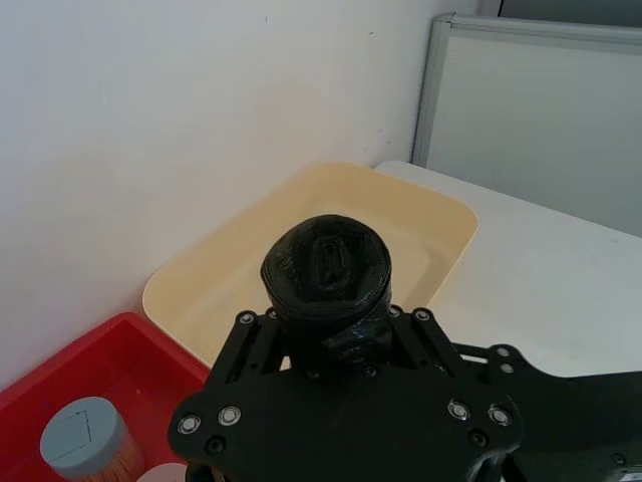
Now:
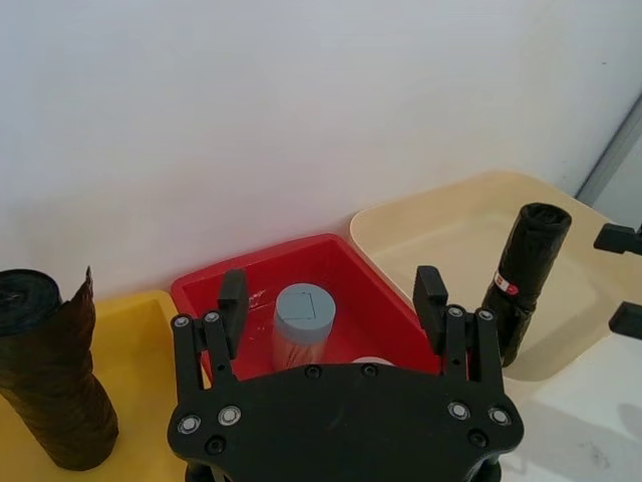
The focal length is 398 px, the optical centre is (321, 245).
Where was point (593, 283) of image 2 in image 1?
[427, 247]
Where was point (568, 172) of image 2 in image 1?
[391, 136]
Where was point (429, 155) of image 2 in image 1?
[212, 185]
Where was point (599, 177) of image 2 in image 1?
[423, 130]
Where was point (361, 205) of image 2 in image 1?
[154, 265]
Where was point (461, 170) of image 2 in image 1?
[264, 182]
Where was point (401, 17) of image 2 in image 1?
[73, 70]
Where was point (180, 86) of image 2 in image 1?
out of view
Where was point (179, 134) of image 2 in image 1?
out of view
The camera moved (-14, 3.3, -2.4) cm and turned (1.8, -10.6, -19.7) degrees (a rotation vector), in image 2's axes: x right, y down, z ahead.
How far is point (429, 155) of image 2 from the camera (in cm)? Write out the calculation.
Match in image 1: (212, 185)
Lens distortion: small
Corrected for the turn = (212, 185) rotated by (-1.8, 10.6, 19.7) degrees = (310, 179)
Parallax in x = 310 − 429 = -119 px
Pixels from centre = 310 − 321 = -11 px
Depth = (focal length × move right − pixels from centre × move ahead) ÷ parallax = (398 × (-14) − (-11) × (-2.4)) ÷ (-119) = (-5572 − 26.4) ÷ (-119) = -5598.4 ÷ (-119) = 47.0 cm
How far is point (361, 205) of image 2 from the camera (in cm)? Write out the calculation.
Match in image 1: (154, 265)
Lens distortion: small
Corrected for the turn = (154, 265) rotated by (-1.8, 10.6, 19.7) degrees = (235, 234)
Parallax in x = 235 − 361 = -126 px
Pixels from centre = 235 − 321 = -86 px
Depth = (focal length × move right − pixels from centre × move ahead) ÷ parallax = (398 × (-14) − (-86) × (-2.4)) ÷ (-126) = (-5572 − 206.4) ÷ (-126) = -5778.4 ÷ (-126) = 45.9 cm
